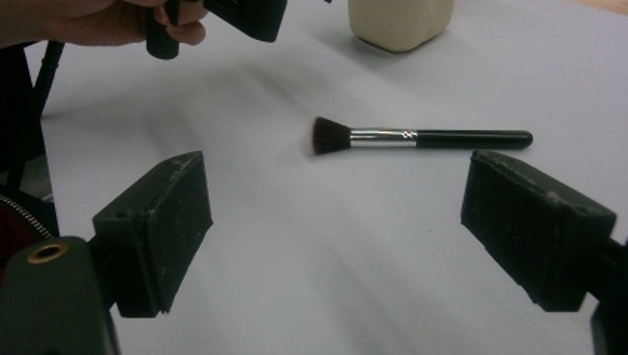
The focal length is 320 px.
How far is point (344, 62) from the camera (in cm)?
31.0
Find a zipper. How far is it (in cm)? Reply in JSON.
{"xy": [28, 218], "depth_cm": 21.8}
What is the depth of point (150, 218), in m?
0.069
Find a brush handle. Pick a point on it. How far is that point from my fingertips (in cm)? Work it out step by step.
Where the fingertips would meet: at (338, 196), depth ≈ 11.2 cm
Brush handle: at (467, 139), depth ≈ 21.5 cm
Forward = object depth − fingertip depth = 21.5 − 11.2 = 10.3 cm
Right of the fingertips ≈ 9.4 cm
Down from the fingertips ≈ -3.2 cm
Total distance = √(forward² + right² + down²) = √(10.3² + 9.4² + (-3.2)²) = 14.3 cm
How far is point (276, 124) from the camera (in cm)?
26.4
